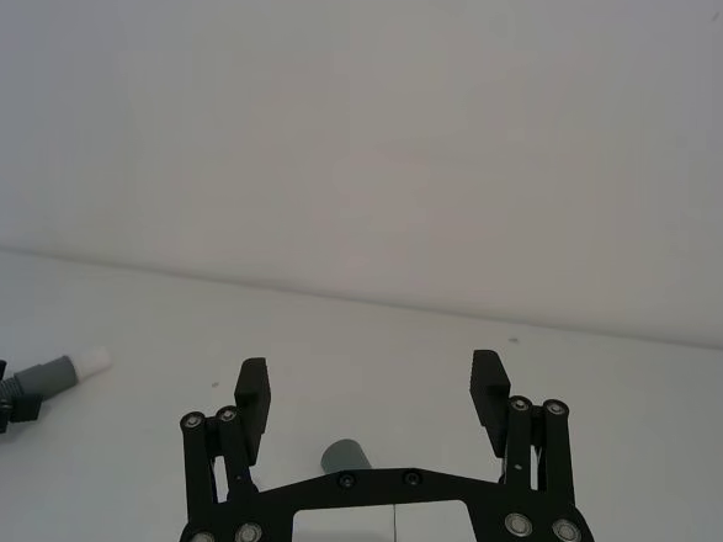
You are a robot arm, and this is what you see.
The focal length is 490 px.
1. Range to point <388, 47>? Use inches. Roughly is fine. Number only.
16
2. What's the range from the camera to point <458, 131>? Use inches. Roughly is fine. Number only.
17
3. For this image, determine the depth of point <116, 386>. Use inches. Roughly is fine. Number only.
15
